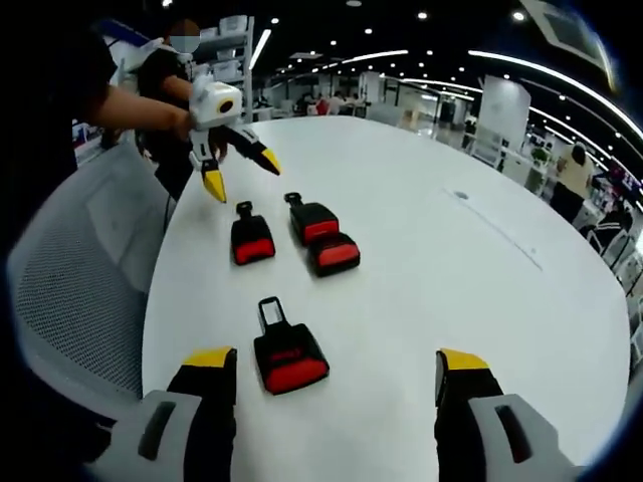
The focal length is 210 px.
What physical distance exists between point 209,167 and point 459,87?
20.915 feet

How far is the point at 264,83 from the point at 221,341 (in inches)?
274.25

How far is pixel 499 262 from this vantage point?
0.839ft

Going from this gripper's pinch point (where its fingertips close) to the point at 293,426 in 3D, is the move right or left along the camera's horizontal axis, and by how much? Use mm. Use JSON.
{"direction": "left", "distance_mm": 30}

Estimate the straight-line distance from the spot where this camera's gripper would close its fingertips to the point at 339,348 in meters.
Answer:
0.053

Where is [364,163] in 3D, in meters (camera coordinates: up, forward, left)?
(0.229, 0.534, -0.095)

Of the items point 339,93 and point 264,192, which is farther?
point 339,93

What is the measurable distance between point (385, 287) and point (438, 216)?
0.205 metres

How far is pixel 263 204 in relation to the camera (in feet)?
1.172

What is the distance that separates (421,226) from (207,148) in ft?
1.143

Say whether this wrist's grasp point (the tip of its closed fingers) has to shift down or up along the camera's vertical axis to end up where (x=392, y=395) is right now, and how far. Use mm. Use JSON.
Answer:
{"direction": "down", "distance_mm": 57}

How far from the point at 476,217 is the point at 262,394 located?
1.480 ft

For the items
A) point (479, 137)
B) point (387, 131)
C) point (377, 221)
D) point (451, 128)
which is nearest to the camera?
point (377, 221)

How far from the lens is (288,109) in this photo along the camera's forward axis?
4.552 meters

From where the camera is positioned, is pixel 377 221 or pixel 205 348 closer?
pixel 205 348

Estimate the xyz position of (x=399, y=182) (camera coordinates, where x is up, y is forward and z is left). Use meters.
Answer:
(0.149, 0.445, -0.158)

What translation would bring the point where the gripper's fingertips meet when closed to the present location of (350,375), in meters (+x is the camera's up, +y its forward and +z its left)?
(-0.042, 0.028, -0.013)

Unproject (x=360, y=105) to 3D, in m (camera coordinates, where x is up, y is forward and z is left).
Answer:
(3.584, 4.444, -0.784)

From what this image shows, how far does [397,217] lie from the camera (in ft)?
1.093

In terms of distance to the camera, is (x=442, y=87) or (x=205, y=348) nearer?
(x=205, y=348)

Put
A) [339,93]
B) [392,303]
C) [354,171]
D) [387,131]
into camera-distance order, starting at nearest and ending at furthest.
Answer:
1. [392,303]
2. [354,171]
3. [387,131]
4. [339,93]

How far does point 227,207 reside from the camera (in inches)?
13.90

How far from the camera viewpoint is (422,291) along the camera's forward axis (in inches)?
8.65

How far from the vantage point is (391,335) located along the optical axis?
181mm

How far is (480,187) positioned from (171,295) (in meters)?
0.736

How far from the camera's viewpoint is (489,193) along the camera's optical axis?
1.522ft

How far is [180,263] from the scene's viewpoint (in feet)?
0.797
